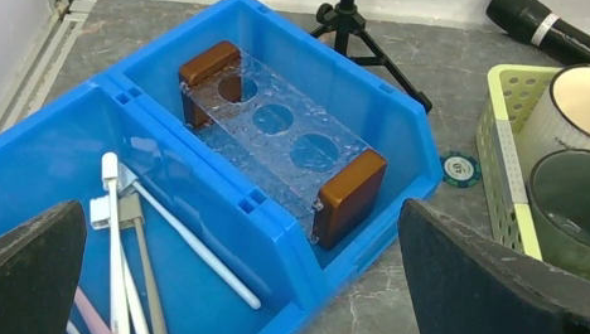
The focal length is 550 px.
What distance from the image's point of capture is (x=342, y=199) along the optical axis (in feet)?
1.328

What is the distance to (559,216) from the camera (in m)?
0.469

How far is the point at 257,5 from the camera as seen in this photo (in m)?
0.479

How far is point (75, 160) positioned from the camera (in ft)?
1.447

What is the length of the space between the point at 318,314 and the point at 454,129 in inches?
9.99

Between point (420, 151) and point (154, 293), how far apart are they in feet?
0.769

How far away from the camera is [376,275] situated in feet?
1.497

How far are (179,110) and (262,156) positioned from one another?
0.115 metres

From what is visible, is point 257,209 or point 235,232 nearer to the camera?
point 257,209

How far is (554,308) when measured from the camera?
8.1cm

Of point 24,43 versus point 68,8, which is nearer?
point 24,43

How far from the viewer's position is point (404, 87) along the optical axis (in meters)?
0.559

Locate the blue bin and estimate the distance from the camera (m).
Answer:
[277,260], 0.355 m

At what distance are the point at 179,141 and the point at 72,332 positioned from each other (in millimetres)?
163

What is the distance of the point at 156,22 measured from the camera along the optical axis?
0.625 m

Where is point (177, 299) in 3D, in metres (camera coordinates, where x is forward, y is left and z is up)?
(0.428, 0.094, -0.104)

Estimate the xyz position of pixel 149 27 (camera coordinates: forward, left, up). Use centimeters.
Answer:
(62.1, 17.2, 16.4)

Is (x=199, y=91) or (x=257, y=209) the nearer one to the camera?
(x=257, y=209)
